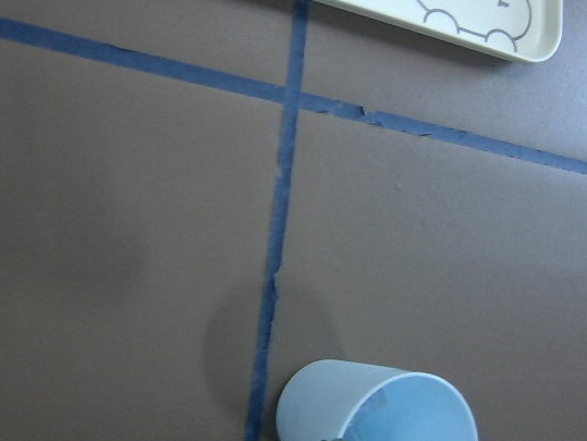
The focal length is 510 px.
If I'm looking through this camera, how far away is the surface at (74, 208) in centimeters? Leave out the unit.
24.3
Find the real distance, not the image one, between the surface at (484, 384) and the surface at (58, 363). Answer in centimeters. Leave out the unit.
26.4
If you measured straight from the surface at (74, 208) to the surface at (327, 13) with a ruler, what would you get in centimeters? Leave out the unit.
18.4
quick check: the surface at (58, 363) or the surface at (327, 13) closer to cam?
surface at (58, 363)
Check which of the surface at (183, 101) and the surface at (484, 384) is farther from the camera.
surface at (484, 384)
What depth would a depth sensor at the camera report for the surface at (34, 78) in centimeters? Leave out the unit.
23.8
